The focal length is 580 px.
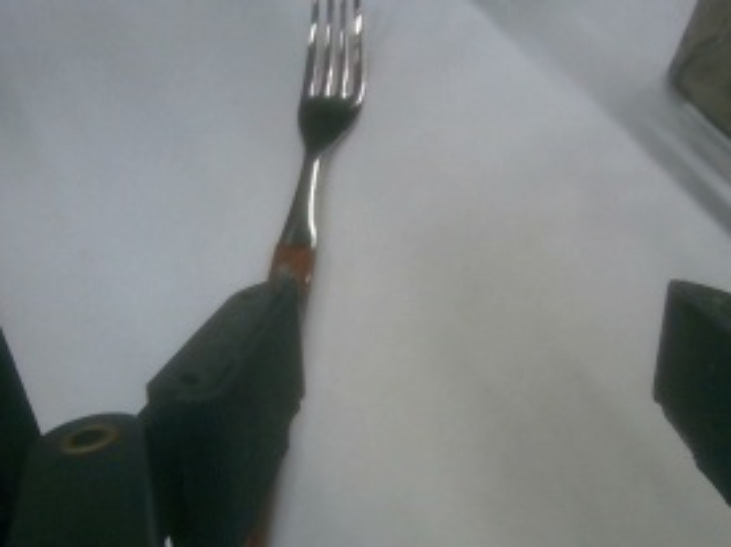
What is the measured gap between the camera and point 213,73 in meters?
0.238

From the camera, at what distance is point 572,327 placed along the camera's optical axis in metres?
0.176

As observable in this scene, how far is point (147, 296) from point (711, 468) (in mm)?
180

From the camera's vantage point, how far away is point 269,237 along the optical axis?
0.207m

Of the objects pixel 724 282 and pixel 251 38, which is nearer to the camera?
pixel 724 282

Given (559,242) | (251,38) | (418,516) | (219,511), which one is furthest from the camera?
(251,38)

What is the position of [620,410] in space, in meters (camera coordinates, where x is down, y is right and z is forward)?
(0.041, 0.076, 0.165)

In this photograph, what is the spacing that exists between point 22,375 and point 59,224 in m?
0.056

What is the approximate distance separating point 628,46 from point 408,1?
89 mm

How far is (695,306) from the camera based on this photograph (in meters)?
0.083

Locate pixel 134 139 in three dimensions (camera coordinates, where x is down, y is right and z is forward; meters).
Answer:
(-0.052, -0.088, 0.233)

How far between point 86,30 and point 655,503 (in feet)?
0.920

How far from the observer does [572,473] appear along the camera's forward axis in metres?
0.161

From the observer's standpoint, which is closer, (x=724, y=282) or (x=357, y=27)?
(x=724, y=282)

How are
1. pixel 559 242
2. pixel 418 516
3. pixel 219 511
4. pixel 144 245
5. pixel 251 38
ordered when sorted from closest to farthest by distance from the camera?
pixel 219 511, pixel 418 516, pixel 559 242, pixel 144 245, pixel 251 38

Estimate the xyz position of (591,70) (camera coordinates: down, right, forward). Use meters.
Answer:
(-0.076, 0.084, 0.208)

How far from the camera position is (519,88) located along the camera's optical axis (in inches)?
8.29

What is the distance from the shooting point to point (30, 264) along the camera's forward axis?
0.221 m

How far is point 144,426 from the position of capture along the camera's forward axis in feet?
0.231

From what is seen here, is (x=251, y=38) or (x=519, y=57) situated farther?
(x=251, y=38)

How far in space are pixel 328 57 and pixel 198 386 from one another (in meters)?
0.186

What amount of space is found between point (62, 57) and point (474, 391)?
21.8 centimetres

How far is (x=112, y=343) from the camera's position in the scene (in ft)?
0.667
